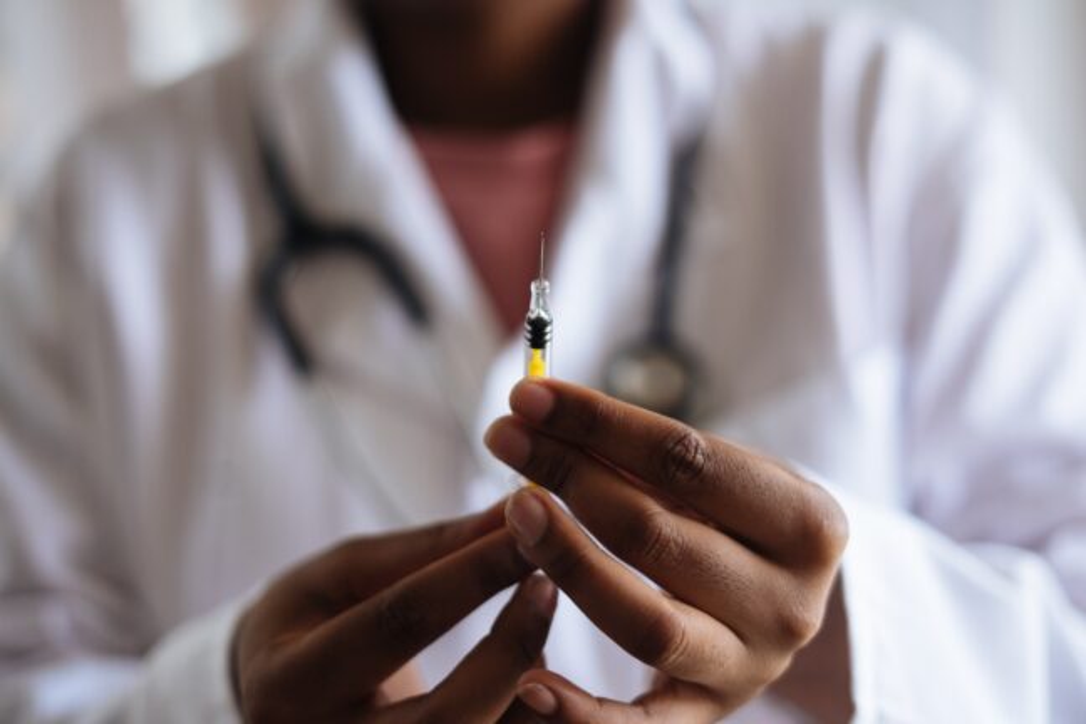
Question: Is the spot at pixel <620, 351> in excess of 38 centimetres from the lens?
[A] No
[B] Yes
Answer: B

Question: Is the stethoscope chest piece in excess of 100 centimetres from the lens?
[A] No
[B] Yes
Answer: A

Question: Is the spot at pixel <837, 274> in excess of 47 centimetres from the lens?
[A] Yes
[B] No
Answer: A

